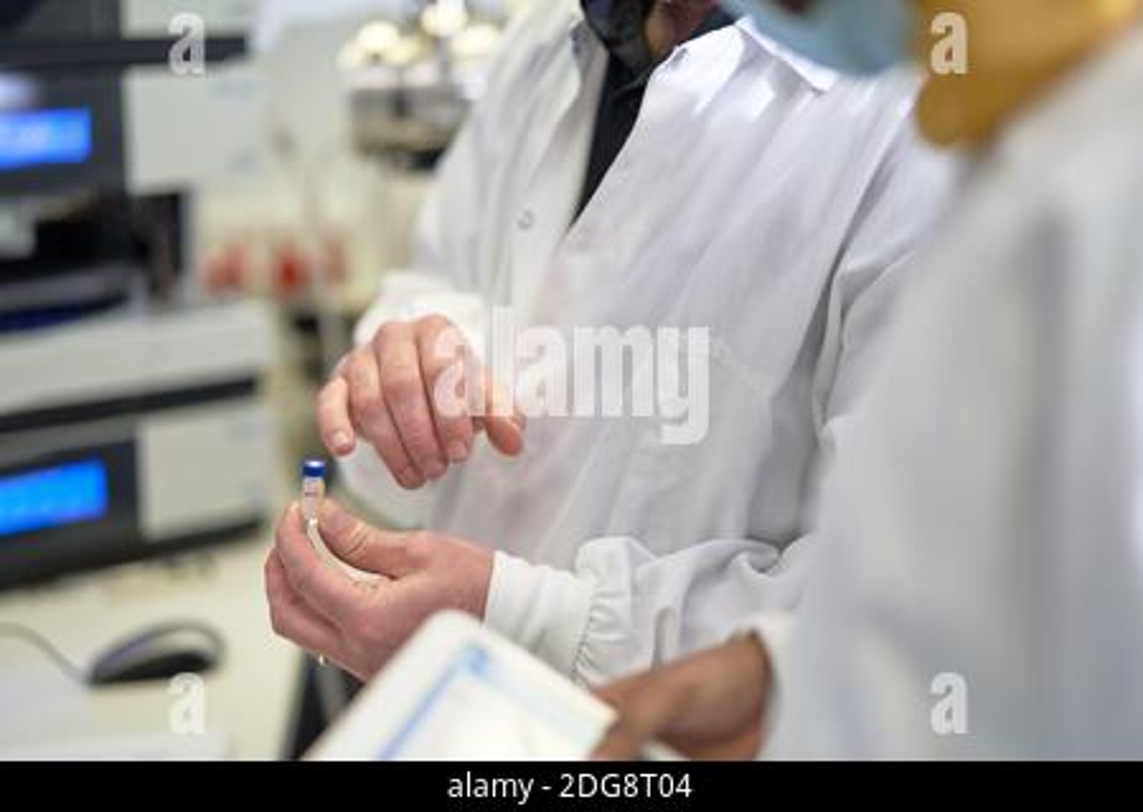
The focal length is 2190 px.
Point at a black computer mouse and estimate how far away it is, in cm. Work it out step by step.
Pixel: (158, 655)
Edges: (90, 671), (222, 640)
Size in pixels = √((222 − 90)² + (671 − 640)²) = 136 px
Real size ≈ 10.4 cm
Distance = focal length × real size ÷ size in pixels = 2190 × 10.4 ÷ 136 = 167.5 cm
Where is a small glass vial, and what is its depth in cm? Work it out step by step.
Pixel: (313, 491)
Edges: (311, 523), (313, 460)
Size in pixels = √((313 − 311)² + (523 − 460)²) = 63 px
Real size ≈ 3.2 cm
Distance = focal length × real size ÷ size in pixels = 2190 × 3.2 ÷ 63 = 111.2 cm
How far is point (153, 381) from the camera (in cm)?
198.9
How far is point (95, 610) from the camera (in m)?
1.871
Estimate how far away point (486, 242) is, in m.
1.353
